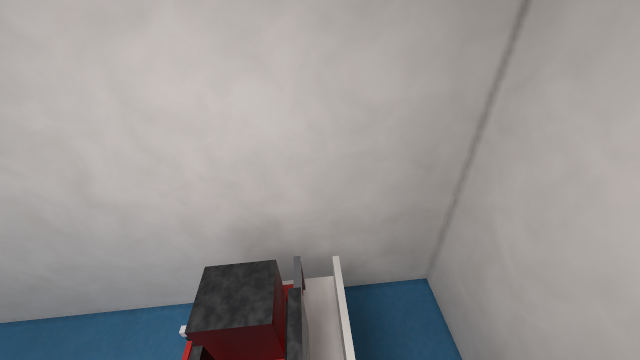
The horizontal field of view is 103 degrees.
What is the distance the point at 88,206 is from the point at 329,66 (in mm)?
1795

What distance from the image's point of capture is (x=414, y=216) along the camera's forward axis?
202.3 centimetres

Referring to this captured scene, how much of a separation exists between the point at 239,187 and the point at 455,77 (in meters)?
1.429

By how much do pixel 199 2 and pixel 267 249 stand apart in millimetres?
1684

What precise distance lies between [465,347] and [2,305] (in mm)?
3990

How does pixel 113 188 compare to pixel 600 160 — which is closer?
pixel 600 160

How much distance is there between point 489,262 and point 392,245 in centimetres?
75.6

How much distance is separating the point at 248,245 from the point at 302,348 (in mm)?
1195

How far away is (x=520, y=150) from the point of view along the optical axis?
1293 millimetres

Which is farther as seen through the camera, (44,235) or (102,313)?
(102,313)

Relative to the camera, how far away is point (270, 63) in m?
1.258

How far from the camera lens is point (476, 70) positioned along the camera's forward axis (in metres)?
1.359

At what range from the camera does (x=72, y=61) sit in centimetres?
118.6

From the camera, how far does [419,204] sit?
1.945 metres

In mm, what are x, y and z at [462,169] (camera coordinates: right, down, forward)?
(976, -72, 1767)

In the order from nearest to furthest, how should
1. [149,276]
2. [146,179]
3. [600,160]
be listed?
[600,160] < [146,179] < [149,276]

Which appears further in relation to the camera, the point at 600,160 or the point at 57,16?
the point at 57,16

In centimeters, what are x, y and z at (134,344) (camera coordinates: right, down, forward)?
(-163.5, 145.0, 227.5)

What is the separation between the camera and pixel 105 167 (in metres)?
1.539

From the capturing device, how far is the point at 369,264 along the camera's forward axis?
2.379 m

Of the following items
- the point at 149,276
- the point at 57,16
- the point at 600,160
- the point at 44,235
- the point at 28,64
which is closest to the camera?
the point at 600,160

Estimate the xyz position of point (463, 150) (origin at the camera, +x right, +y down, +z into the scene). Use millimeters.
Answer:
(928, -191, 1670)

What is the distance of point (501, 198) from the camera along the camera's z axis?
1455mm
